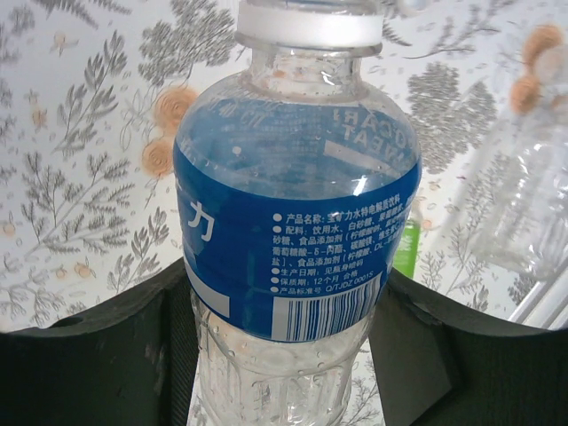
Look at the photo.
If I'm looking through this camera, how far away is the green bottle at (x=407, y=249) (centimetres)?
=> I'd estimate 27.1 cm.
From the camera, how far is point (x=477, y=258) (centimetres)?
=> I'd estimate 34.0 cm.
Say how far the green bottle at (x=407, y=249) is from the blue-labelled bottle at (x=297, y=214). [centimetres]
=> 22.8 cm or so.
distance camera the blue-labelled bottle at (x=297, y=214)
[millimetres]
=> Estimated at 66 mm.
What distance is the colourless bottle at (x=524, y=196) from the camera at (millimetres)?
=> Roughly 333 mm.
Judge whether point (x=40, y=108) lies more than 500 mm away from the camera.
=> no
